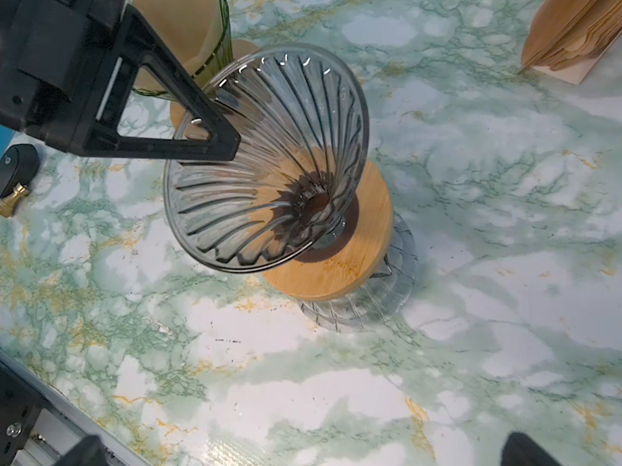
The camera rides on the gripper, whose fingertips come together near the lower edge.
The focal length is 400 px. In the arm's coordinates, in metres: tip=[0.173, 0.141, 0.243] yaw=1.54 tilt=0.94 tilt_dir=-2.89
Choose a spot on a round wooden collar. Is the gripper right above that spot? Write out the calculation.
Round wooden collar: pixel (342, 255)
Going straight down, the gripper lands at: (413, 430)
Error right in the picture ~ -0.019 m
Error up in the picture ~ 0.092 m
Picture right, in the arm's axes = (cos(yaw), sin(yaw)) = (cos(1.54), sin(1.54)) = (0.031, 1.000)
Picture up, in the arm's axes = (-sin(yaw), cos(yaw)) = (-1.000, 0.031)
Move = error right * picture right + error up * picture up = -0.019 * (0.031, 1.000) + 0.092 * (-1.000, 0.031) = (-0.093, -0.016) m
Target = tip + move = (0.173, 0.141) + (-0.093, -0.016) = (0.080, 0.125) m
Distance to move = sqrt((-0.093)**2 + (-0.016)**2) = 0.094 m
Lined up (within 0.02 m)? 0.094 >= 0.02, so no
